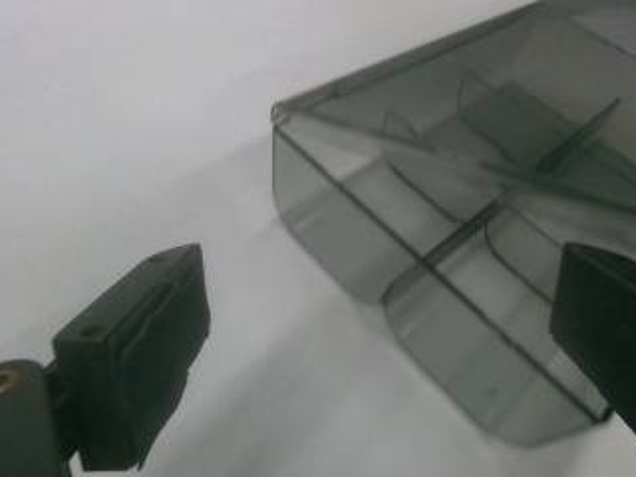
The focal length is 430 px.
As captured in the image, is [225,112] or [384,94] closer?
[384,94]

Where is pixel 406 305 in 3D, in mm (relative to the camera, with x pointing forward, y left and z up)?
(131, -27, -20)

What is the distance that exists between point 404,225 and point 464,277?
0.032 metres

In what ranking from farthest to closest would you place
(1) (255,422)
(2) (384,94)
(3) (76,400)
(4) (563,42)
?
(4) (563,42)
(2) (384,94)
(1) (255,422)
(3) (76,400)

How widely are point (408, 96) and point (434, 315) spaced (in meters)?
0.105

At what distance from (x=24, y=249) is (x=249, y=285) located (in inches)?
3.13

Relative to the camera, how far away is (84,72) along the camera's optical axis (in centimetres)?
21.4

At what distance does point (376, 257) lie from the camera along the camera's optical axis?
0.431ft

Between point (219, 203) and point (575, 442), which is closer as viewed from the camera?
point (575, 442)

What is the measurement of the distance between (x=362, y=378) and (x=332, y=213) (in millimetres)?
55

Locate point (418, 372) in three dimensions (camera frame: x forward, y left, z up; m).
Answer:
(0.144, -0.034, -0.045)

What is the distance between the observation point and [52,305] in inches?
5.72

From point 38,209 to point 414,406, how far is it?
153 millimetres

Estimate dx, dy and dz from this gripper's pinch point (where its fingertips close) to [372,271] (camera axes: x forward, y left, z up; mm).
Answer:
(25, -3, -3)

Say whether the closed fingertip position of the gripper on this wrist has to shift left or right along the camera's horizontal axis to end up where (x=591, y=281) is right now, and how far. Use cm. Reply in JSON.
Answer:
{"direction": "right", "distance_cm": 3.7}

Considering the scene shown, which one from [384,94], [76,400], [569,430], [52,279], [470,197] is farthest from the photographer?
[470,197]

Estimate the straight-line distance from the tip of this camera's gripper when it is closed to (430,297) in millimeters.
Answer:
20

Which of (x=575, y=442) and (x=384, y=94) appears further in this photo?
(x=384, y=94)

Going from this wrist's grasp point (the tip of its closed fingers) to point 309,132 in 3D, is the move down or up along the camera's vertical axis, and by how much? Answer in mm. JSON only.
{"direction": "up", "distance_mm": 48}

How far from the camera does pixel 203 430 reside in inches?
5.02

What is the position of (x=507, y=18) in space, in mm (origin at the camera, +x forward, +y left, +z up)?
(207, -94, 108)

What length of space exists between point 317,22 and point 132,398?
259 millimetres

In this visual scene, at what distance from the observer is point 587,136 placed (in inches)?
8.30

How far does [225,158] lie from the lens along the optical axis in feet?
0.631

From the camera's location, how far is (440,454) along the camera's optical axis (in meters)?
0.130

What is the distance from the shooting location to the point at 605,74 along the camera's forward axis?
0.214m

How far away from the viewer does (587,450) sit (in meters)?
0.136
